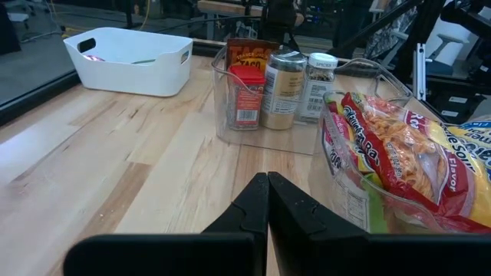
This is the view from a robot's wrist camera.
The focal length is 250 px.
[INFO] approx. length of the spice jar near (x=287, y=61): 5 inches.
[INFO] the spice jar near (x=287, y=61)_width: 2 inches.
